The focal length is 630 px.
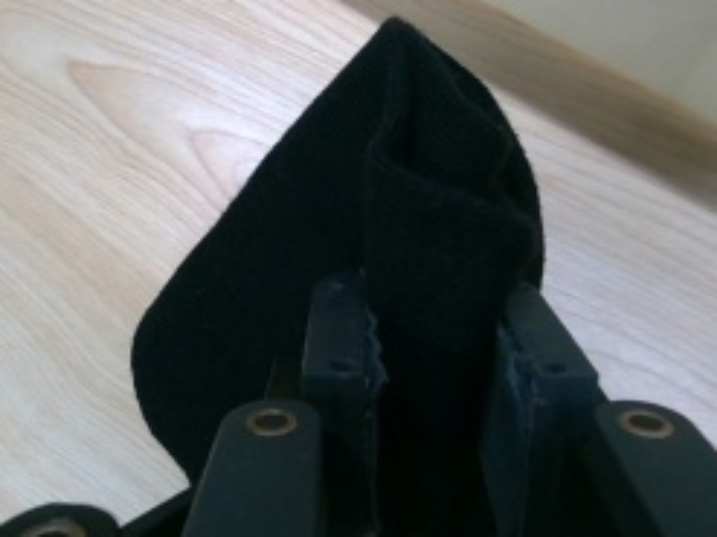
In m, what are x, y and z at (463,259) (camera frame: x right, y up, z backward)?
(0.014, 0.001, -0.085)

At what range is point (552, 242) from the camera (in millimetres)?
182

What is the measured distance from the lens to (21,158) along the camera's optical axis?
218 mm

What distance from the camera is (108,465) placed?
186mm

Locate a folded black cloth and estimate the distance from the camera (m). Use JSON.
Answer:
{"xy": [390, 297], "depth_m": 0.089}

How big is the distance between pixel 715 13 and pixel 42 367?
20.6cm

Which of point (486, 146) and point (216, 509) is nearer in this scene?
point (216, 509)

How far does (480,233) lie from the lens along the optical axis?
0.276ft

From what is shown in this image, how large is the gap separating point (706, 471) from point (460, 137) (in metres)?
0.054

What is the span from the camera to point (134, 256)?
0.202m

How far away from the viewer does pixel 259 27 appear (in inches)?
8.47

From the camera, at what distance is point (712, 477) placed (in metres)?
0.060

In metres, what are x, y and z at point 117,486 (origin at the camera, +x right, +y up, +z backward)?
(-0.071, -0.064, -0.184)

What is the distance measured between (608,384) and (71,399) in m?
0.158

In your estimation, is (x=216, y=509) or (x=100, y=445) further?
(x=100, y=445)

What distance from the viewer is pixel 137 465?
0.185 metres

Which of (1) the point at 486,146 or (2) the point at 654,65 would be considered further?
(2) the point at 654,65

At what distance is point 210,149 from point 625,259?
0.132 meters
